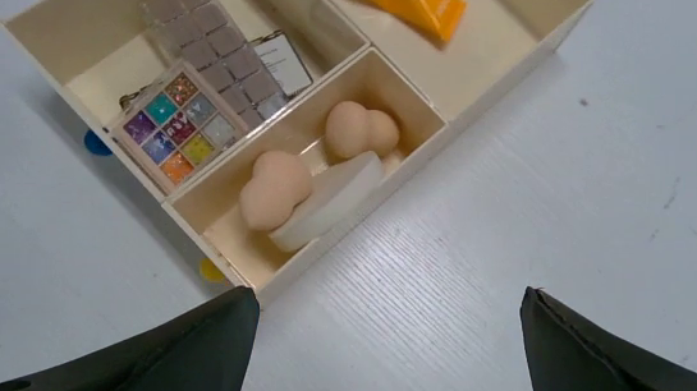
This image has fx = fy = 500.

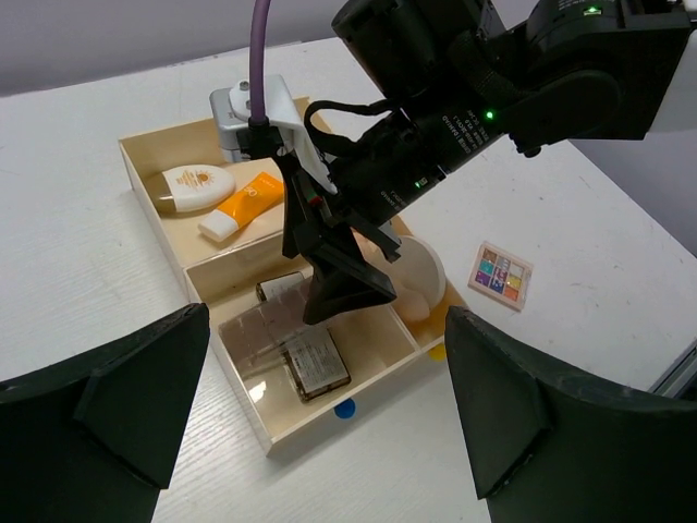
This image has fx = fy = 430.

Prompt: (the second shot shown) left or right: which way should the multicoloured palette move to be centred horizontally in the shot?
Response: left

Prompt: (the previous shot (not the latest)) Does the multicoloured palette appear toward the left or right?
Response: left

